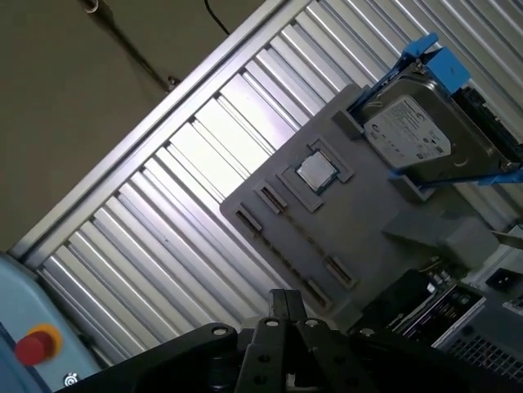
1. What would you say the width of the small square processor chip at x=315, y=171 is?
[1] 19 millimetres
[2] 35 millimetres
[2]
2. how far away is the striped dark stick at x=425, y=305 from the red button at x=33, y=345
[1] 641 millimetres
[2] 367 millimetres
[2]
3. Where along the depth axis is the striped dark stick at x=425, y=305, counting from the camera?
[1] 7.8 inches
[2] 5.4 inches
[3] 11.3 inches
[3]
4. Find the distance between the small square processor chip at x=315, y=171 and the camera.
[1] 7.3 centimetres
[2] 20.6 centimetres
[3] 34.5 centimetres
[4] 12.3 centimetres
[3]
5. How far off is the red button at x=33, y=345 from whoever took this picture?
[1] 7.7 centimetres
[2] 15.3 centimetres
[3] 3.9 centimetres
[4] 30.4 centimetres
[4]
